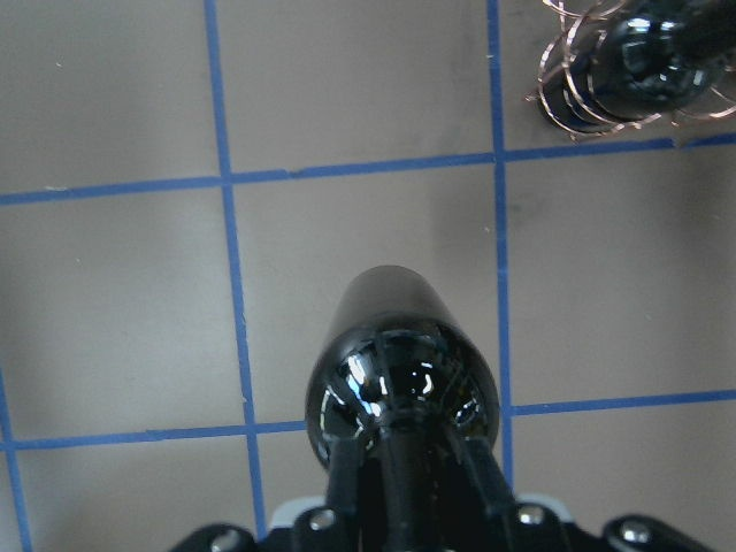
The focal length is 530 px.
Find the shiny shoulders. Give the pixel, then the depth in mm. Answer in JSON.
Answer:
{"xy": [403, 374], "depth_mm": 175}

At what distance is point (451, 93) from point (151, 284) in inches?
12.71

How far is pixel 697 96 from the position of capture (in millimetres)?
312

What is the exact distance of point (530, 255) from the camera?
0.48 metres

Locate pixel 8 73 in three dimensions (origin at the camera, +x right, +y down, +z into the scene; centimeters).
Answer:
(-32.6, -17.7, 46.8)

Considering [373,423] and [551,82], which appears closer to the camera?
[373,423]

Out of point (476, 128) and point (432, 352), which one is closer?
point (432, 352)

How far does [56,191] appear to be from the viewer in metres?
0.48

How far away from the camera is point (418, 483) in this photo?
0.413 ft

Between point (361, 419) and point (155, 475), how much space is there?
0.44 meters

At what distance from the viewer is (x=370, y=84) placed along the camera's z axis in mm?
465

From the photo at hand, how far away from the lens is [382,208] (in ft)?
1.57

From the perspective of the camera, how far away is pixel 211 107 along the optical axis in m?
0.47

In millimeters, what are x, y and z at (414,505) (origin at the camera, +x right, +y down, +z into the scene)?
(9, 52, 118)

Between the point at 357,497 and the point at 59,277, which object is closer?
the point at 357,497

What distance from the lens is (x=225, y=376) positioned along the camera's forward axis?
1.654ft

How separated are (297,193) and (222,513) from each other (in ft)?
1.06

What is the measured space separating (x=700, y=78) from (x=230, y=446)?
1.569 feet
